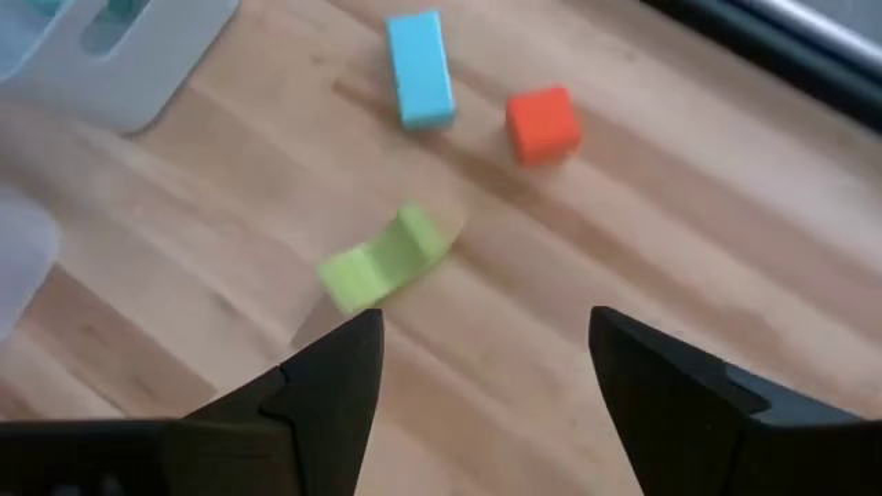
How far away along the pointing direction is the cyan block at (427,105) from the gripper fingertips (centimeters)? Around 16.0 centimeters.
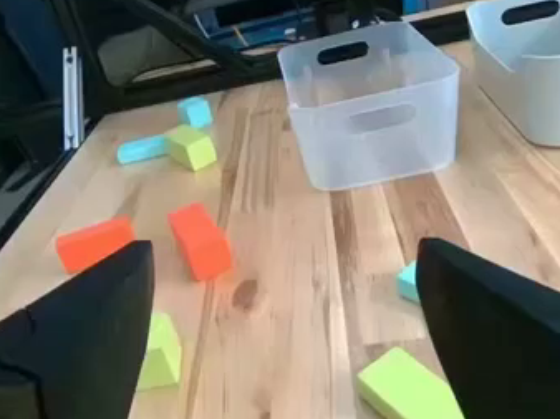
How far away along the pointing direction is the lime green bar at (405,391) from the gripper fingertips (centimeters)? Around 11.0 centimeters.
